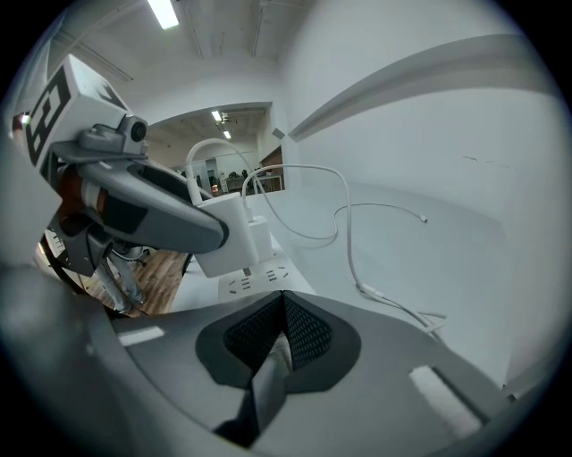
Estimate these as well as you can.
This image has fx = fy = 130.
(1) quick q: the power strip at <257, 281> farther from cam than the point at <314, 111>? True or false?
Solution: false
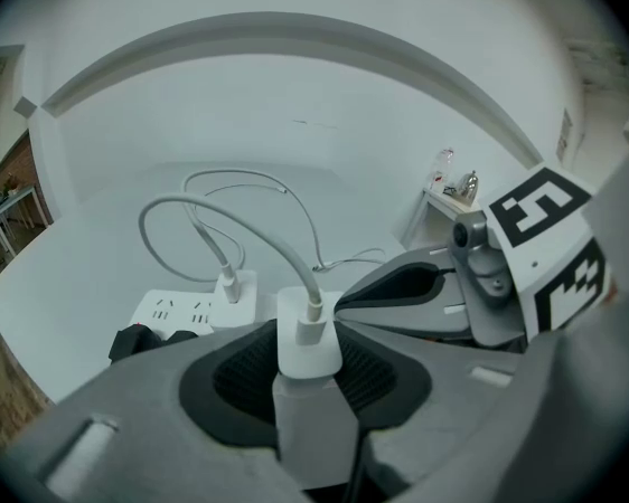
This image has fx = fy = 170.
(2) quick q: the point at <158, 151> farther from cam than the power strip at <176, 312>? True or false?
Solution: true
